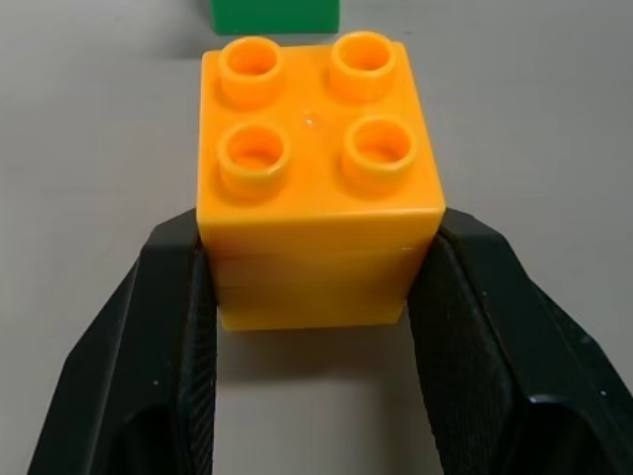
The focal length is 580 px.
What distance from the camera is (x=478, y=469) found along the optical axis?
70 mm

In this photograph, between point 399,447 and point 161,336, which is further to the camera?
point 399,447

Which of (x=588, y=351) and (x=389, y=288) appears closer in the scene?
(x=588, y=351)

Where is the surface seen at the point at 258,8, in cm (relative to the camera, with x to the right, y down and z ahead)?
(-1.3, -5.3, 13.0)

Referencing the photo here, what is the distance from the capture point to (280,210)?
7.4 cm

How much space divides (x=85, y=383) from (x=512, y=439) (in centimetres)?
4.5

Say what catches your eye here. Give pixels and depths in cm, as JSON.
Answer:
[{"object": "yellow-orange cube", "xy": [318, 183], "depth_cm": 7.6}]

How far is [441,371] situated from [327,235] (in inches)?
1.00

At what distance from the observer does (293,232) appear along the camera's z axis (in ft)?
0.25

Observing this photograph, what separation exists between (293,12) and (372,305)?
0.242ft

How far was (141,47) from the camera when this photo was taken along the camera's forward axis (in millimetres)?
132

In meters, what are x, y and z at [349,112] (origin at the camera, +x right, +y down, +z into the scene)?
(0.005, -0.018, 0.082)

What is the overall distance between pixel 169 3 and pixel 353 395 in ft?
0.35

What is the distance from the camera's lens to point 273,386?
0.288ft

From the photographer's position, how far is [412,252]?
0.271ft

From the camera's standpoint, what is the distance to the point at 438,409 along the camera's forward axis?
0.282ft

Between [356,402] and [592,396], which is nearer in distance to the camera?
[592,396]

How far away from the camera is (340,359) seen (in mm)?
90
